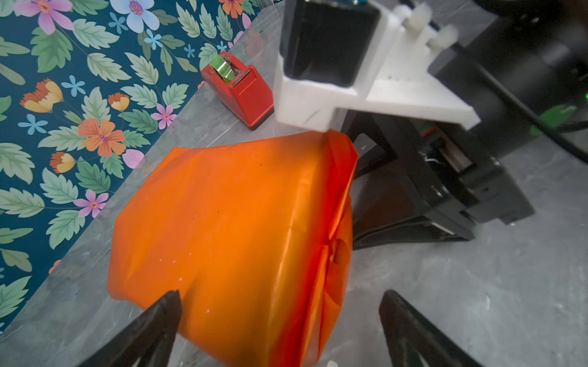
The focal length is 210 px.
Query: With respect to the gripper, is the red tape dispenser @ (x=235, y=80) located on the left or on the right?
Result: Looks like left.
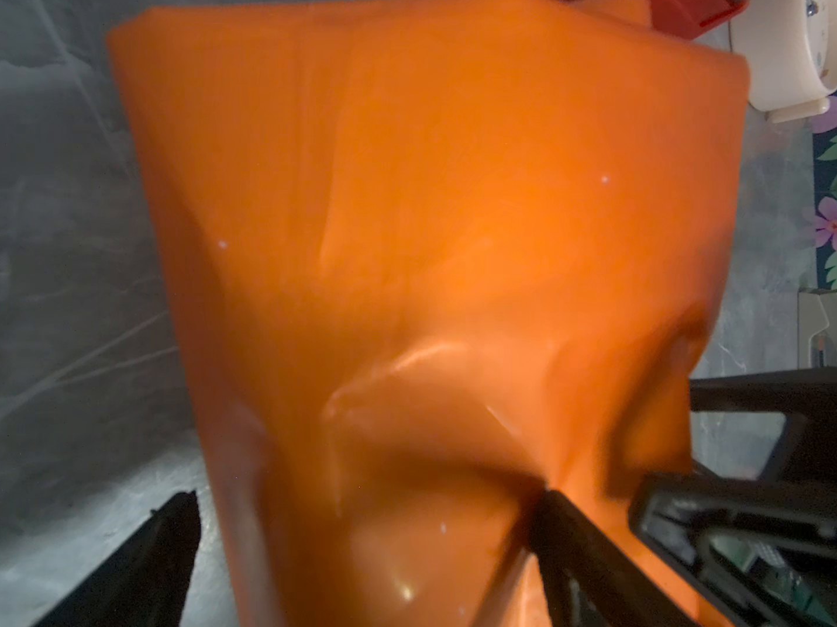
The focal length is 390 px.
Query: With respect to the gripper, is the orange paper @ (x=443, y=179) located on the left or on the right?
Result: Looks like right.
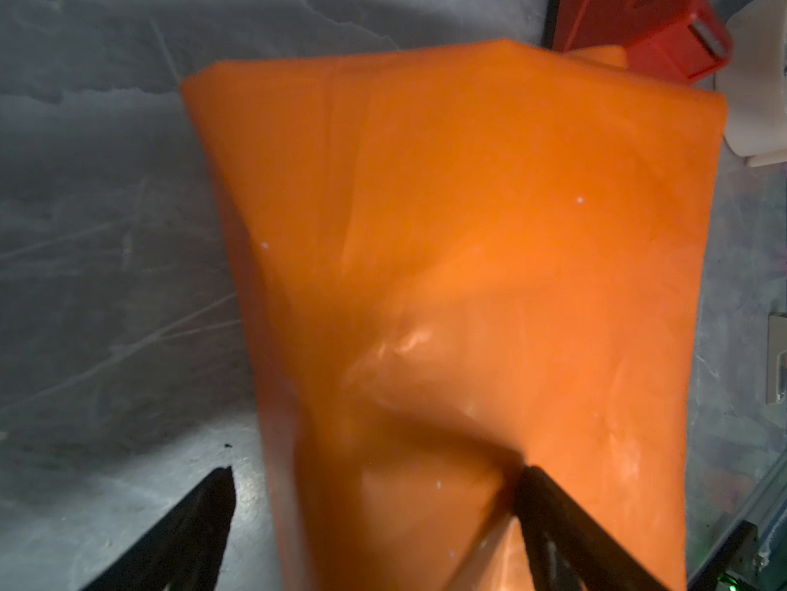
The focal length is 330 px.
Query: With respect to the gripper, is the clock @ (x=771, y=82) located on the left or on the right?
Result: Looks like right.
